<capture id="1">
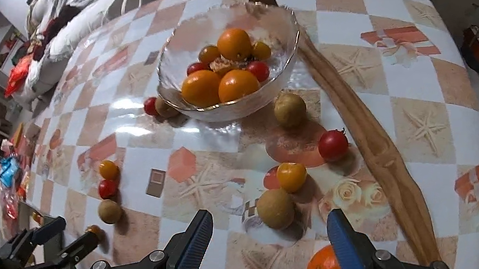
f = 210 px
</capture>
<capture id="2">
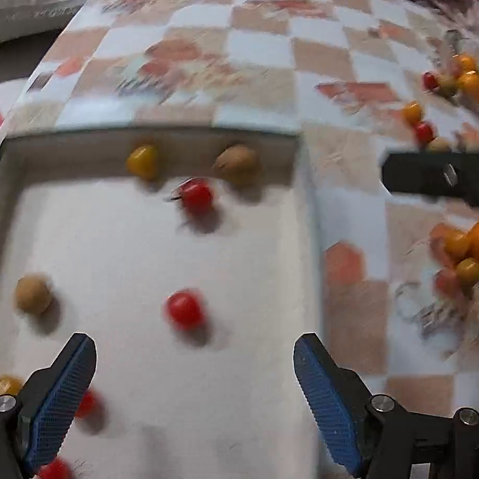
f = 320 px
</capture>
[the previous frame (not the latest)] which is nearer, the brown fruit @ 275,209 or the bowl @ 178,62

brown fruit

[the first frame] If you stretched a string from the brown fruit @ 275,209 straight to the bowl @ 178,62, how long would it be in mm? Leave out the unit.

162

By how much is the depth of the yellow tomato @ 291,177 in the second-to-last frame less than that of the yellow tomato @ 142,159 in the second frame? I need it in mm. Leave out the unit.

57

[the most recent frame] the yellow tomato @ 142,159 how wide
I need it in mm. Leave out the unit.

22

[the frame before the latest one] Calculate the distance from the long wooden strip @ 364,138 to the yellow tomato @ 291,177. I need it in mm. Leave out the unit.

64

